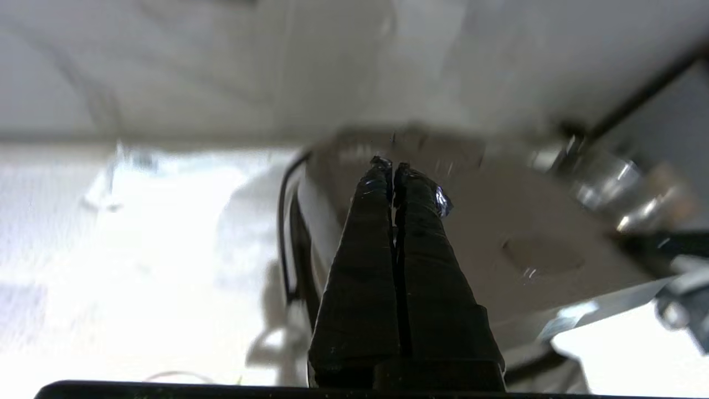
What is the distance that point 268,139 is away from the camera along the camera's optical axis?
22.43 inches

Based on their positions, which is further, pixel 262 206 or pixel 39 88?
pixel 262 206

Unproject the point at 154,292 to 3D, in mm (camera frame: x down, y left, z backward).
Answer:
(111, 254, -448)

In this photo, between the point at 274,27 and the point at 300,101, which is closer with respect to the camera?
the point at 274,27

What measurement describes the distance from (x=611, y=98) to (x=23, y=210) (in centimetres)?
101.4

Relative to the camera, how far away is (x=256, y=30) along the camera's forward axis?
0.413m

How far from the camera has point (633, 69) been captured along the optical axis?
0.675 m

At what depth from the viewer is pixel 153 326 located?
0.430m

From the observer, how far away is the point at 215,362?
430 mm

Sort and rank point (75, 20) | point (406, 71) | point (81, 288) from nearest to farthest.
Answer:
point (75, 20)
point (81, 288)
point (406, 71)

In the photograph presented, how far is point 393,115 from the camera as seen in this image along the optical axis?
23.75 inches

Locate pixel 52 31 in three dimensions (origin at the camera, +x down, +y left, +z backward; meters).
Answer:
(-0.172, 0.304, -0.356)

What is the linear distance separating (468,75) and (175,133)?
0.450 metres

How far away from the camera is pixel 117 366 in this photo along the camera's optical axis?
398 millimetres

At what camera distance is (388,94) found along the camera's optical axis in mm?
559

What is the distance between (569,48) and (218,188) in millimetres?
596

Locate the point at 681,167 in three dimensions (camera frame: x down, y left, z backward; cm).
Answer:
(-6.7, -59.2, -65.6)

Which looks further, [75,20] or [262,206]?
[262,206]

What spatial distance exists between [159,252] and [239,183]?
0.149m

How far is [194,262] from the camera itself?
481mm

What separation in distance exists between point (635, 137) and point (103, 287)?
0.953 meters

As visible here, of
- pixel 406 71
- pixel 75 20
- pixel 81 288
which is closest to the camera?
pixel 75 20

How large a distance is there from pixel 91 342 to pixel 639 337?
0.902 meters
